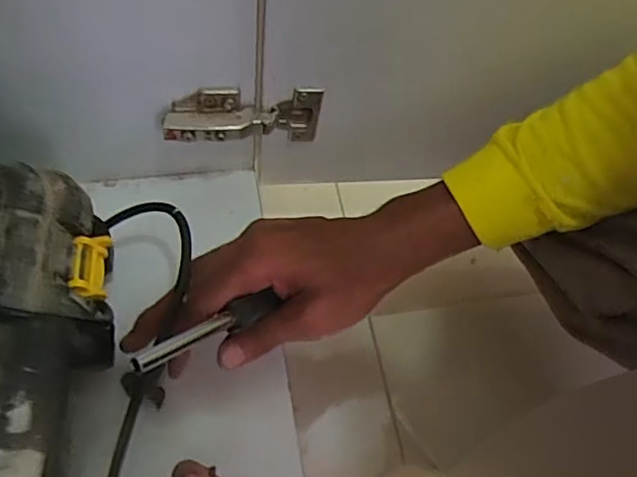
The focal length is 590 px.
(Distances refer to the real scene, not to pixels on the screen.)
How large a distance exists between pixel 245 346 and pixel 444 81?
24.5 centimetres

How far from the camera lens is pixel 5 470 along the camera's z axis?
0.266 metres

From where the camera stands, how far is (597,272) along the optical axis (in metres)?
0.418

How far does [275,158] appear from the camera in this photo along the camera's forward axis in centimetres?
50.2

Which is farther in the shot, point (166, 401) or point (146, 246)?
point (146, 246)

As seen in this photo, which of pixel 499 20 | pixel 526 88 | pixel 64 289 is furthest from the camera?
pixel 526 88

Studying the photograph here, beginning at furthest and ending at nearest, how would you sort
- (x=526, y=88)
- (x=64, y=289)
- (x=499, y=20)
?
(x=526, y=88), (x=499, y=20), (x=64, y=289)

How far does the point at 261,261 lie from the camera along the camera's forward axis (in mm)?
354

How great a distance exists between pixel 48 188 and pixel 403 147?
281 mm

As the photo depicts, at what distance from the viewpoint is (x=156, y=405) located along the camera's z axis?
42.0 cm

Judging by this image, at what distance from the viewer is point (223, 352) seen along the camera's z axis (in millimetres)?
374

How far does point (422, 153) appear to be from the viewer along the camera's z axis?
0.511m

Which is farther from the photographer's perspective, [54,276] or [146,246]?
[146,246]

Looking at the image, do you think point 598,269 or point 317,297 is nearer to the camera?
point 317,297

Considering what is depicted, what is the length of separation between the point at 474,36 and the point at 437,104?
2.64 inches

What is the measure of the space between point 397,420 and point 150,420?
234 millimetres

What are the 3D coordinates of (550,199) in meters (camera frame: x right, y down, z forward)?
(0.143, -0.024, 0.365)

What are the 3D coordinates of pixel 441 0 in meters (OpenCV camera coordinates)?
(0.079, -0.153, 0.379)

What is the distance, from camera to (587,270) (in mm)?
422

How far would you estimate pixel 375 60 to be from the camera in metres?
0.422

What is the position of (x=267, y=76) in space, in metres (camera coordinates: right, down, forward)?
(-0.037, -0.117, 0.427)

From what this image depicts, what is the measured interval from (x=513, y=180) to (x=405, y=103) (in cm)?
13.2

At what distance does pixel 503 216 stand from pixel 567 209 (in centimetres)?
4.2
